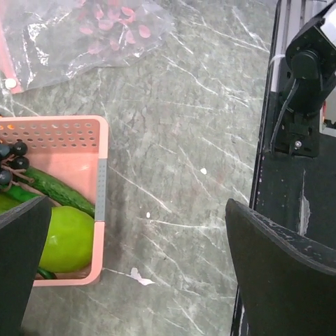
- My fingers vs the lime-green apple at (67, 238): how far apart, left to right (centimeters)? Answer in JSON. Positive means left.
- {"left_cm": 8.5}
- Along the gripper's axis, how far is the lime-green apple at (67, 238) ahead of the jaws (centimeters)? Answer in JSON.
- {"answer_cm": 7.0}
